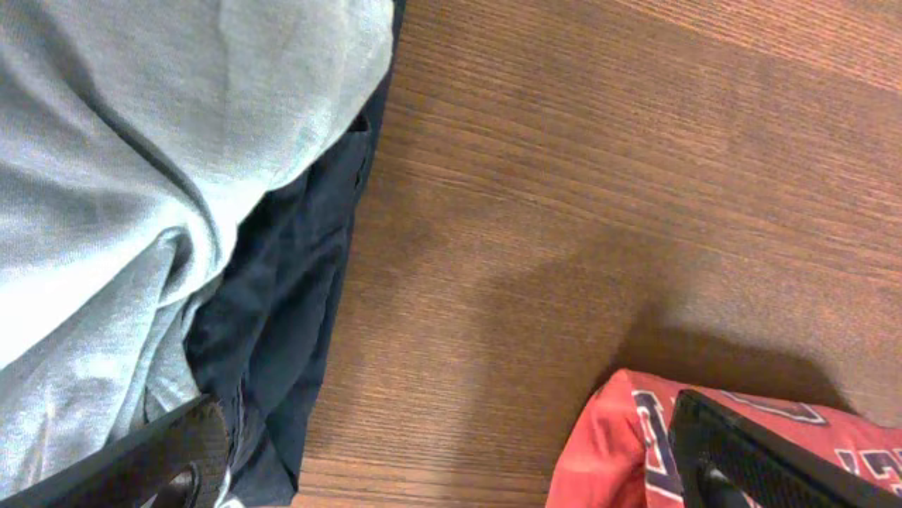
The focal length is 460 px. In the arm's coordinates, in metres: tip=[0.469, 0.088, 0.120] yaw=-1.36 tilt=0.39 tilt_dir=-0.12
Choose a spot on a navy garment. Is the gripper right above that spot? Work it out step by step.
Navy garment: pixel (299, 209)
Going straight down, the gripper lands at: (414, 300)
Offset right in the picture ≈ -0.043 m
Offset up in the picture ≈ 0.042 m
Picture right, in the arm's axes = (cos(yaw), sin(yaw)) = (cos(-1.36), sin(-1.36)) = (0.209, -0.978)
Picture up, in the arm's axes = (-sin(yaw), cos(yaw)) = (0.978, 0.209)
Move = offset right × picture right + offset up × picture up = -0.043 × (0.209, -0.978) + 0.042 × (0.978, 0.209) = (0.032, 0.051) m
New position = tip + move = (0.469, 0.088) + (0.032, 0.051) = (0.501, 0.139) m
Distance to move = √(0.032² + 0.051²) = 0.060 m
Lined up (within 0.02 m)? 0.060 ≥ 0.02, so no
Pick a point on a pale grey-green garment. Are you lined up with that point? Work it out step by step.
Pale grey-green garment: pixel (176, 100)
Going straight down, the gripper lands at: (414, 300)
Offset right in the picture ≈ -0.066 m
Offset up in the picture ≈ 0.069 m
Picture right, in the arm's axes = (cos(yaw), sin(yaw)) = (cos(-1.36), sin(-1.36)) = (0.209, -0.978)
Picture up, in the arm's axes = (-sin(yaw), cos(yaw)) = (0.978, 0.209)
Move = offset right × picture right + offset up × picture up = -0.066 × (0.209, -0.978) + 0.069 × (0.978, 0.209) = (0.054, 0.079) m
New position = tip + move = (0.469, 0.088) + (0.054, 0.079) = (0.523, 0.167) m
Distance to move = √(0.054² + 0.079²) = 0.096 m
Lined up (within 0.02 m)? 0.096 ≥ 0.02, so no
